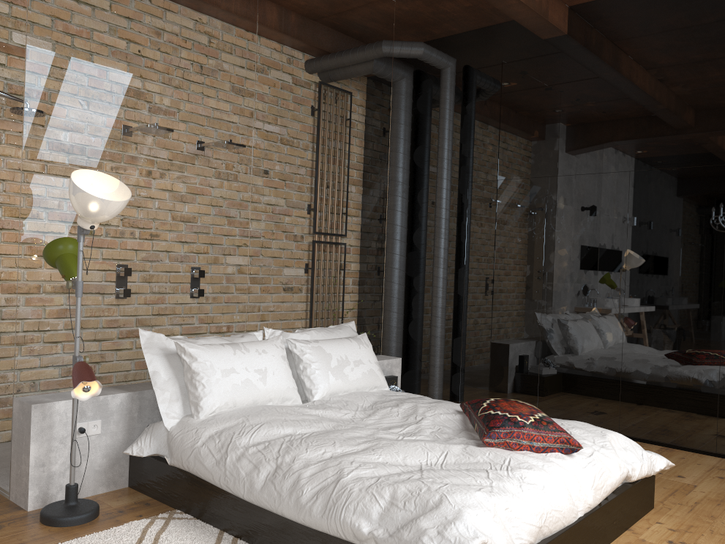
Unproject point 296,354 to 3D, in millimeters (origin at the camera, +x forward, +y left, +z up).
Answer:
(3902, 396, -493)

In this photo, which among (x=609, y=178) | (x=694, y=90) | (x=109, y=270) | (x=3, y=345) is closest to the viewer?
(x=109, y=270)

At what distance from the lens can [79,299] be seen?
2987mm

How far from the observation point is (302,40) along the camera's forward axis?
4495 mm

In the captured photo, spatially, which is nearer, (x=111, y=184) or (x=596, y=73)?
(x=111, y=184)

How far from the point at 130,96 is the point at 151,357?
4.67ft

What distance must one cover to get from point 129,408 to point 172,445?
0.41m

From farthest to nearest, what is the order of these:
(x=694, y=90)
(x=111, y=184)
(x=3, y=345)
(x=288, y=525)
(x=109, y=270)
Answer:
(x=694, y=90) > (x=3, y=345) > (x=109, y=270) > (x=111, y=184) > (x=288, y=525)

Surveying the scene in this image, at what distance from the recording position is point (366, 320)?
16.8ft

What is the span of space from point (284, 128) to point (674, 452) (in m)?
3.49

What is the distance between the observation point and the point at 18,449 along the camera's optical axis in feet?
10.1

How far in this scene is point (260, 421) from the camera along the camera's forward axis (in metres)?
3.16

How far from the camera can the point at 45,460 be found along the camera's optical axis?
3050 millimetres

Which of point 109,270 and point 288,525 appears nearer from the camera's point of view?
point 288,525

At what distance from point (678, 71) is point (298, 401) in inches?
140

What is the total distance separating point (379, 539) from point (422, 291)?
399cm

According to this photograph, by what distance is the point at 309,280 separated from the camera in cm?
462

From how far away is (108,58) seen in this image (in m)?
3.44

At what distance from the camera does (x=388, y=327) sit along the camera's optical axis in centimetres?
603

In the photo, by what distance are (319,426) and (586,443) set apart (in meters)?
1.29

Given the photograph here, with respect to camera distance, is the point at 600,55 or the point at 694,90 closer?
the point at 694,90

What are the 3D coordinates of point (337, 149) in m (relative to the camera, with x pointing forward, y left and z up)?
(4.80, 0.18, 0.90)

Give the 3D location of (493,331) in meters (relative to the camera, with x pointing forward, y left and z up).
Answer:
(5.61, -1.13, -0.51)
